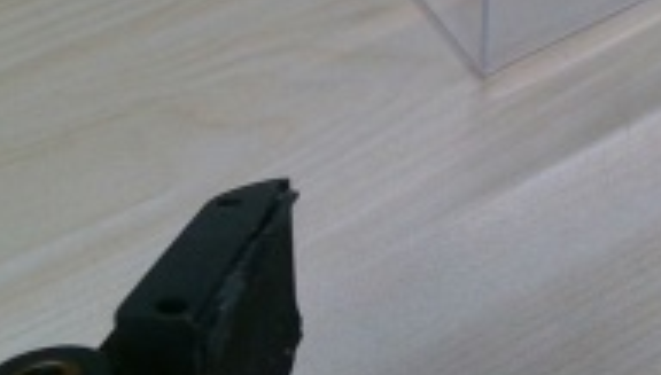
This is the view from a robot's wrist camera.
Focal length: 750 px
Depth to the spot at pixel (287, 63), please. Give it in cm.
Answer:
21.6
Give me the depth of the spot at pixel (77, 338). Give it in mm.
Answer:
180
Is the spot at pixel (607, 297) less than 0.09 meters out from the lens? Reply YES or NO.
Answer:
NO
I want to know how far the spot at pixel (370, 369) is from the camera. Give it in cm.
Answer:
16.5
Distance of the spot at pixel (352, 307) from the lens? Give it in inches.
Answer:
6.8
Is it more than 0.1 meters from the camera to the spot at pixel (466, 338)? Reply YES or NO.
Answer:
YES
